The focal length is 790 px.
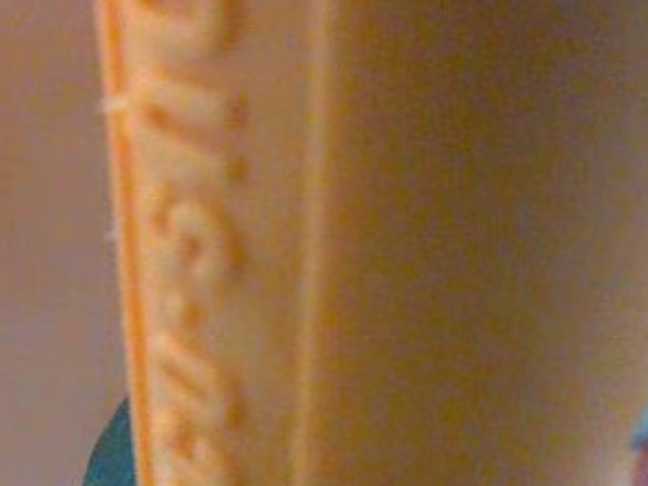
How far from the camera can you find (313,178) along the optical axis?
1.93 inches

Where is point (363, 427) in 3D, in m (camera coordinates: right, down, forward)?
(0.003, 0.013, 0.056)

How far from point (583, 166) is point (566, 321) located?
0.010 metres

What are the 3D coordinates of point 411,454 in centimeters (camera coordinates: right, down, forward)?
(0.6, 1.5, 5.7)

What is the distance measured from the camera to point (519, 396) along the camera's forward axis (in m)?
0.054

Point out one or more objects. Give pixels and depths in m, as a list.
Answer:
- grip (377, 222): 0.049 m

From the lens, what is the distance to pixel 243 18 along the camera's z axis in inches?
1.85

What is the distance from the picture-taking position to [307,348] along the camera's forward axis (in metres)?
0.054

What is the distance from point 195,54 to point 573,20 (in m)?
0.022

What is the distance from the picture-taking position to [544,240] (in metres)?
0.049

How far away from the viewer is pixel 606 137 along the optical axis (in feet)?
0.155

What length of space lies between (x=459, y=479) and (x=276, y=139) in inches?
1.10

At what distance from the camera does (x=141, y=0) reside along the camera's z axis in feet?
0.162

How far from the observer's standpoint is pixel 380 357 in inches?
2.10
